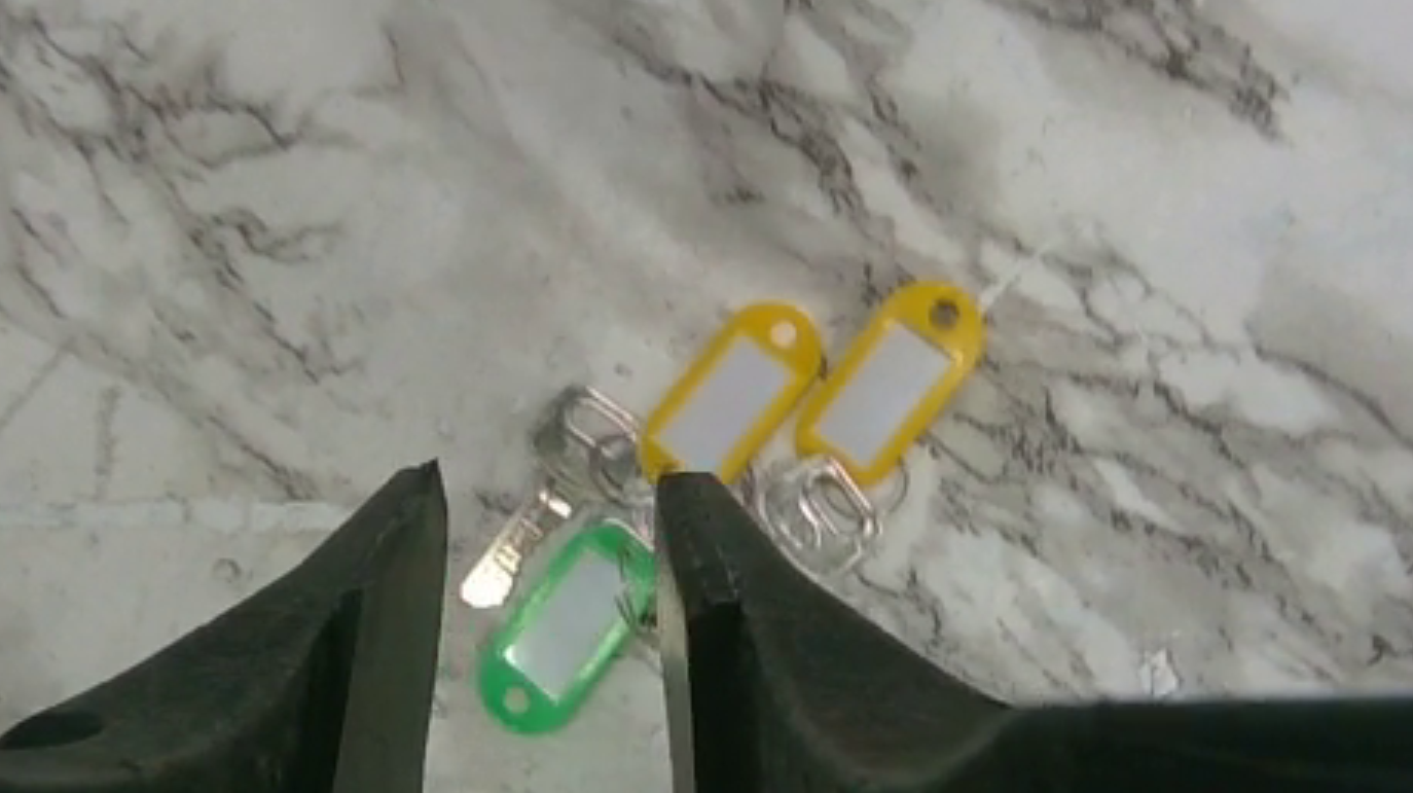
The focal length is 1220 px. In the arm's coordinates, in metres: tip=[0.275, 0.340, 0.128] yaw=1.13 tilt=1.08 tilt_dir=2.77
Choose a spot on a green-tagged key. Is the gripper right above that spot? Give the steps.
Green-tagged key: at (553, 646)
Going straight down, the gripper lands at: (629, 530)
Gap right in the picture ~ -0.017 m
Gap up in the picture ~ -0.023 m
Picture right, in the arm's axes = (cos(yaw), sin(yaw)) = (cos(1.13), sin(1.13)) = (0.427, 0.904)
Picture up, in the arm's axes = (-sin(yaw), cos(yaw)) = (-0.904, 0.427)
Move = gap right * picture right + gap up * picture up = -0.017 * (0.427, 0.904) + (-0.023) * (-0.904, 0.427) = (0.014, -0.025) m
New position = tip + move = (0.275, 0.340) + (0.014, -0.025) = (0.289, 0.315) m
Distance to move = sqrt(0.014**2 + (-0.025)**2) = 0.029 m
Lined up (within 0.02 m)? 0.029 >= 0.02, so no
